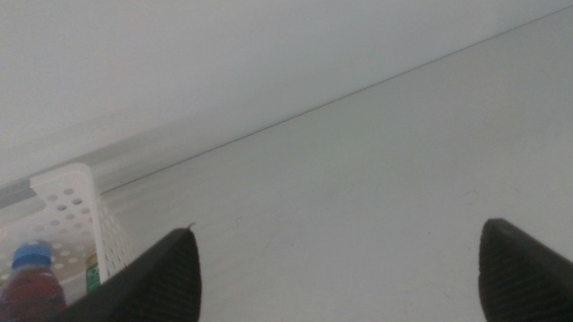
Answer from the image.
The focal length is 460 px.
**Question:** Sideways and up-down adjustment to point the claw at the bottle near (33, 300)?
(1) 27.6 centimeters right, 22.5 centimeters down (2) 27.6 centimeters left, 22.5 centimeters down (3) 27.6 centimeters left, 22.5 centimeters up (4) 27.6 centimeters right, 22.5 centimeters up
**Answer:** 2

**Question:** Looking at this photo, what's the depth of the bottle near (33, 300)?
(1) 73.9 centimeters (2) 42.7 centimeters
**Answer:** 2

